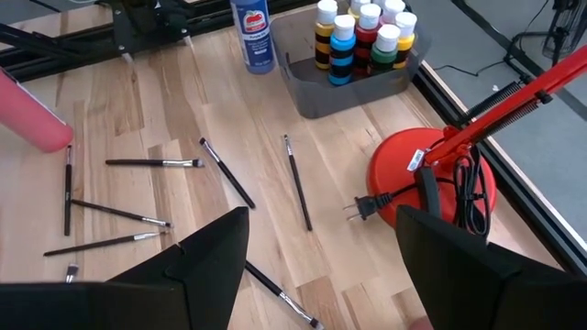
Suppose the robot spins its wrist half a turn around the camera's viewing axis. Would the tall blue bottle seen at (249, 33) then appear right or left of the pink bottle seen at (27, 117)? left
Scanning this image right to left, as in Arabic, would you reach the pink bottle seen at (27, 117) after or before the centre? after
Reading the image line by line, starting at the top like a page of text, which of the tall blue bottle seen at (249, 33) or the pink bottle seen at (27, 117) comes later? the pink bottle
